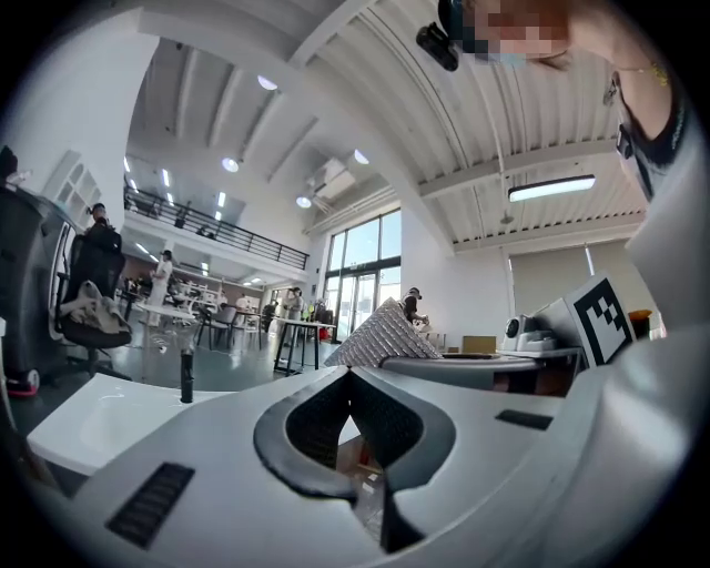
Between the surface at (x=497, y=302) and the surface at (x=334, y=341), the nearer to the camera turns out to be the surface at (x=497, y=302).
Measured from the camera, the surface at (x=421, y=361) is 0.11 metres away.
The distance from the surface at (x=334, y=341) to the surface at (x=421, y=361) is 5.29 metres.
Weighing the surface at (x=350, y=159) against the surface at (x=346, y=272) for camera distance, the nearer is the surface at (x=350, y=159).
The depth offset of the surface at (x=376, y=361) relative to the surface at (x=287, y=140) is -3.61 metres.
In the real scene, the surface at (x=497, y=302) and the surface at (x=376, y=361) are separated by 3.60 metres, point to point.
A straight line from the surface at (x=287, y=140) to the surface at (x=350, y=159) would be 1.88 metres long.
